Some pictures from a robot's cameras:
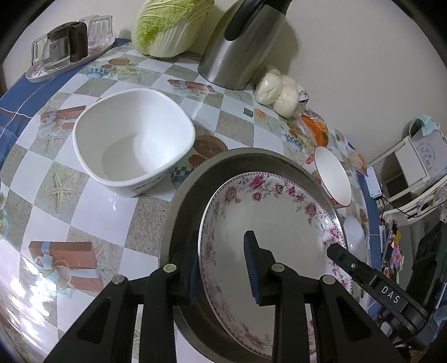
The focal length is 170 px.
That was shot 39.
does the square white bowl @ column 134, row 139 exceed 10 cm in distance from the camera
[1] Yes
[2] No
[1] Yes

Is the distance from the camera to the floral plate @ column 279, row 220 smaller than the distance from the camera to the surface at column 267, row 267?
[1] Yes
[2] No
[2] No

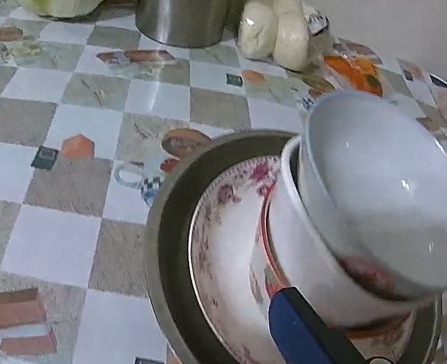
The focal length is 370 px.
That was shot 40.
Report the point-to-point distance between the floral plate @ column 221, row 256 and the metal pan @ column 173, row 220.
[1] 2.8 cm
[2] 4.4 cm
[2] 4.4 cm

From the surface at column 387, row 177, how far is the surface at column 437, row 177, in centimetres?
3.3 cm.

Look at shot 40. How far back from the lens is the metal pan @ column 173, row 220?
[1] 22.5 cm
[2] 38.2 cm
[1] 22.5 cm

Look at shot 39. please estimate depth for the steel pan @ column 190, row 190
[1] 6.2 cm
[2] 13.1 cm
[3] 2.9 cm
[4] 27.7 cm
[2] 13.1 cm

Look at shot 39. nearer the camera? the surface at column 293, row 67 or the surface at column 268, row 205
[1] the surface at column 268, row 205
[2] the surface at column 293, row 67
[1] the surface at column 268, row 205

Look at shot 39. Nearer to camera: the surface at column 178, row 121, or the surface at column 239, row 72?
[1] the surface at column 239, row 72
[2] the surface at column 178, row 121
[2] the surface at column 178, row 121

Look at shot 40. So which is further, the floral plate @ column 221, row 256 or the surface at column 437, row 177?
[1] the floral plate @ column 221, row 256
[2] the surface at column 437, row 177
[1] the floral plate @ column 221, row 256

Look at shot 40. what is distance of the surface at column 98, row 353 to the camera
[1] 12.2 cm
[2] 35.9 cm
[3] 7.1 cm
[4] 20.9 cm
[4] 20.9 cm

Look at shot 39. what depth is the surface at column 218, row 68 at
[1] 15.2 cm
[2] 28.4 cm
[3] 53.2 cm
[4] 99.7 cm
[2] 28.4 cm

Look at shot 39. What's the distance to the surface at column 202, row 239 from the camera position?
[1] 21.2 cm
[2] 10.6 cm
[2] 10.6 cm

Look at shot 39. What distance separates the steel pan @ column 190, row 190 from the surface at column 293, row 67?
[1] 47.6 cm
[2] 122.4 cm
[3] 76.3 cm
[1] 47.6 cm

